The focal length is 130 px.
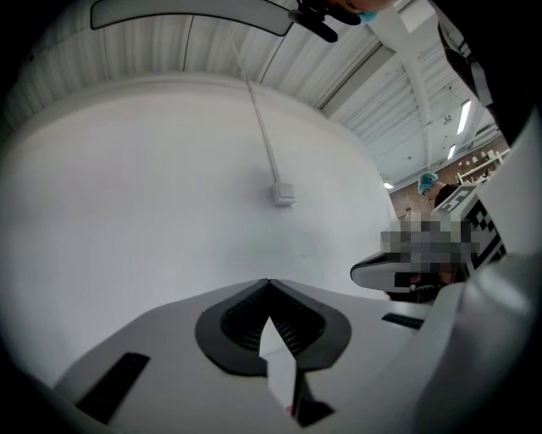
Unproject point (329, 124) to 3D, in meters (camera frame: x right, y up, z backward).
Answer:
(0.691, 1.075, -1.215)

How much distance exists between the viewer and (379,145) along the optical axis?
1942 mm

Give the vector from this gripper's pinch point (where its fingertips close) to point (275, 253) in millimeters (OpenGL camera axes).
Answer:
(11, -75, -331)

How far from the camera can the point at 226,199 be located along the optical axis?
0.42 metres

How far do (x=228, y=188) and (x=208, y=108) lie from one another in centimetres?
52.0

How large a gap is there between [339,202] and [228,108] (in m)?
0.85

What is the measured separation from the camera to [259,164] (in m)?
0.53

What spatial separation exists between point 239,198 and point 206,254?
0.707 ft

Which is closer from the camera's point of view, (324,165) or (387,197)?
(324,165)

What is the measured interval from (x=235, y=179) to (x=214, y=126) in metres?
0.31

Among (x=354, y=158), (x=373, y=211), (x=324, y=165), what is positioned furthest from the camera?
(x=354, y=158)

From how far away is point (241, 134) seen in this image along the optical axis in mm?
548

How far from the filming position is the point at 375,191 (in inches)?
46.26

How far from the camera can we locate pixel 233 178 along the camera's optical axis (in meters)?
0.46

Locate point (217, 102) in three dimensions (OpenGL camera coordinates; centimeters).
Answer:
(-30.7, 66.4, -56.2)

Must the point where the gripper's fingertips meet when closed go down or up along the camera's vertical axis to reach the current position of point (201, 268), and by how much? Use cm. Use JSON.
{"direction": "down", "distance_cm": 9.5}

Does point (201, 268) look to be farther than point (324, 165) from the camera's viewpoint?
No

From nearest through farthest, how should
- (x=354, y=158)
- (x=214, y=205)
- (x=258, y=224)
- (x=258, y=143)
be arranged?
1. (x=214, y=205)
2. (x=258, y=224)
3. (x=258, y=143)
4. (x=354, y=158)

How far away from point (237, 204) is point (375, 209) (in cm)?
125.2

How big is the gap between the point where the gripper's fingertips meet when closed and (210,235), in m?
0.32

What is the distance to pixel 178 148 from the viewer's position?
393 mm

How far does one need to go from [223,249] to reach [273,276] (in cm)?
18.9

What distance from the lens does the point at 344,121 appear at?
1.50 metres

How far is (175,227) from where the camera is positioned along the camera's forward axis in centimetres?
32.7

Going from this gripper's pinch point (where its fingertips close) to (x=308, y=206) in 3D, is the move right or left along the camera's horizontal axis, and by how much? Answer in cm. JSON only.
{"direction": "right", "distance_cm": 17.3}

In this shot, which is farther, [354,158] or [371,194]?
[354,158]

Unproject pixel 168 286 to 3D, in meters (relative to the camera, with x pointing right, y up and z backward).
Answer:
(-0.279, -0.194, -0.272)
